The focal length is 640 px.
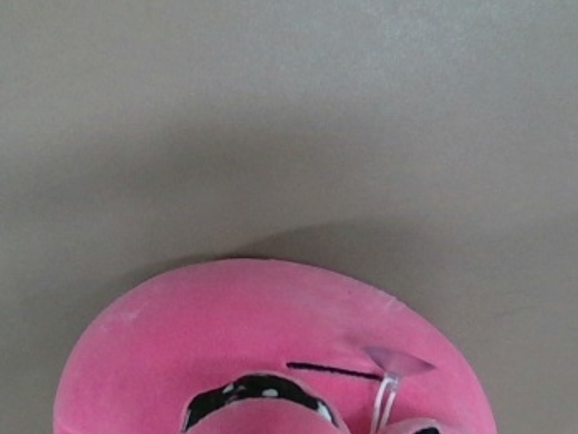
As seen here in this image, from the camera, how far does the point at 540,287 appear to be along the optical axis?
1.043 feet

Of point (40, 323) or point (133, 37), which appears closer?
point (133, 37)

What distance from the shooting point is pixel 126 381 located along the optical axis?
0.224 m

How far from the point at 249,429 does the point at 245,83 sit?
183 millimetres

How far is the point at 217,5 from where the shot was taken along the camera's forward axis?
0.295 meters

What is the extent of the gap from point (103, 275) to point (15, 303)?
4.8 cm

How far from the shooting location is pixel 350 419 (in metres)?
0.197

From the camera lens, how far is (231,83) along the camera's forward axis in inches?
11.87

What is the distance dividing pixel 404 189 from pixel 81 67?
6.28 inches

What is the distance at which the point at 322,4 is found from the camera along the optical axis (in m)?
0.294

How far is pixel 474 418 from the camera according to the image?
0.738 ft

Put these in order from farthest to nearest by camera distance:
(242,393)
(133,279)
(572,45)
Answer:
1. (133,279)
2. (572,45)
3. (242,393)

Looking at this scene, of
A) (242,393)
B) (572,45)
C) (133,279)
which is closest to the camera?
(242,393)

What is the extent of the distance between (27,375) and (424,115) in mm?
241

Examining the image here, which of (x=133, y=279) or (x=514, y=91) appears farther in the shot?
(x=133, y=279)

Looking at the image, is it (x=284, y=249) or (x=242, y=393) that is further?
(x=284, y=249)

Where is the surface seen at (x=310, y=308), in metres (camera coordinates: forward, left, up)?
(0.234, -0.008, -0.034)

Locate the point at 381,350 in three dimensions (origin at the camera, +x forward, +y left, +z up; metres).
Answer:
(0.223, -0.033, -0.047)

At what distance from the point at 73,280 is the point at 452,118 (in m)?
0.201

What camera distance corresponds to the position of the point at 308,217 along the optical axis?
1.028 ft

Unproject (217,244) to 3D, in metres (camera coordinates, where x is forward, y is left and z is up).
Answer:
(0.317, 0.035, -0.014)

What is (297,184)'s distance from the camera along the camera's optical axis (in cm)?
31.0

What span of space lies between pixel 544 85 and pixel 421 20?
6.4 cm
